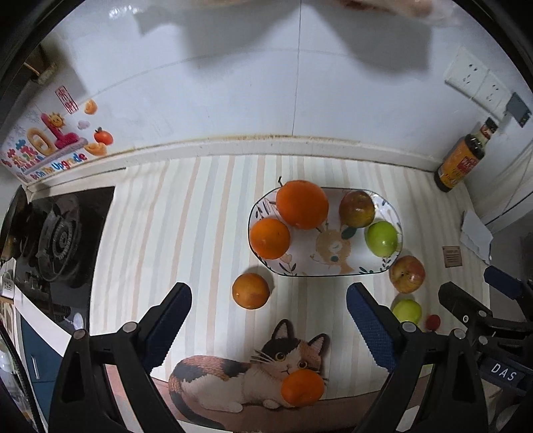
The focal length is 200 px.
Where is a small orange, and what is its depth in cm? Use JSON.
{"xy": [269, 233], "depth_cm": 28.4}
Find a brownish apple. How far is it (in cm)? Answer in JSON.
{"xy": [408, 272], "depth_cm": 26.2}
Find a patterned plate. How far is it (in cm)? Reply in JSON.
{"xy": [333, 248], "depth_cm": 32.7}
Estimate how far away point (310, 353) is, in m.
0.272
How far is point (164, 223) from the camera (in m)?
0.362
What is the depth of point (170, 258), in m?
0.336
